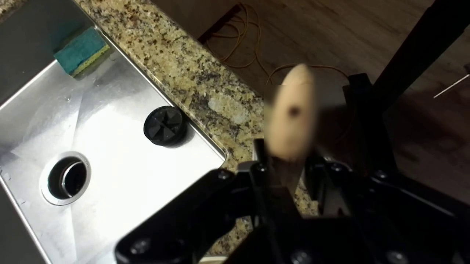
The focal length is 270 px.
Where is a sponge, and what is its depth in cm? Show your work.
Pixel: (87, 47)
Edge pixels: (62, 67), (100, 36)
Span in pixels = √((100 − 62)² + (67 − 36)²) = 49 px
Actual span ≈ 11.0 cm
Depth = focal length × actual span ÷ span in pixels = 270 × 11.0 ÷ 49 = 60.6 cm
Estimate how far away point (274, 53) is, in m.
1.327
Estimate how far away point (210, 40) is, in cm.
140.2
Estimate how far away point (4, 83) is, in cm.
60.2
